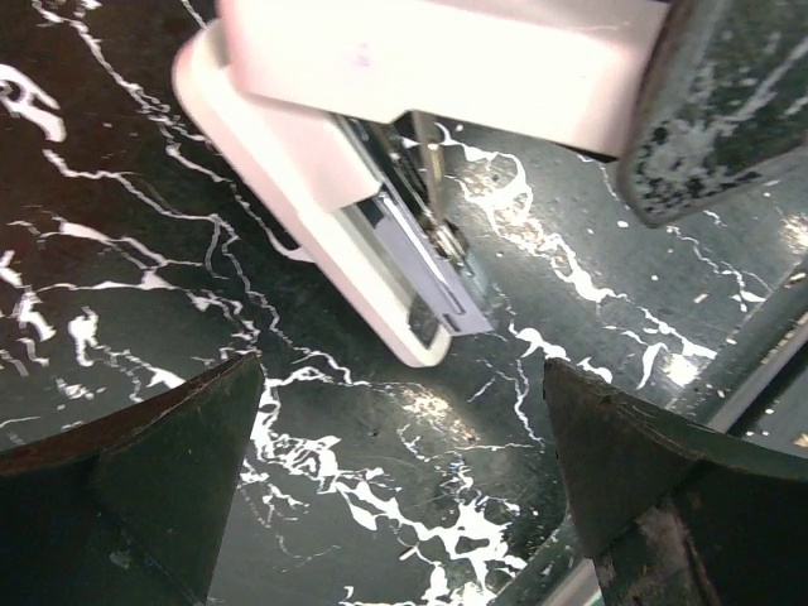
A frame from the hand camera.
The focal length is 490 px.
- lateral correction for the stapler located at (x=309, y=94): Left
